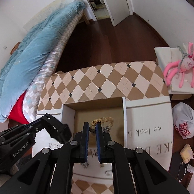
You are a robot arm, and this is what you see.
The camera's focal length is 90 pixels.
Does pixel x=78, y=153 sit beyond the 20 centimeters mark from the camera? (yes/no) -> no
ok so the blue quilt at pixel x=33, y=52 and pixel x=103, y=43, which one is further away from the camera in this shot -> I think pixel x=103, y=43.
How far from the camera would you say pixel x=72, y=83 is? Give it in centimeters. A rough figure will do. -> Looks like 38 centimeters.
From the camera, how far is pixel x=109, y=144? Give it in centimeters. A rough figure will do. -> It's roughly 7 centimeters from the lens.
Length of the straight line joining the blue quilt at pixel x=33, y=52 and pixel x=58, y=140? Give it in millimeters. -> approx 562 millimeters
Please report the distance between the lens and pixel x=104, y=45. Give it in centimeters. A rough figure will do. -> 110 centimeters, roughly.
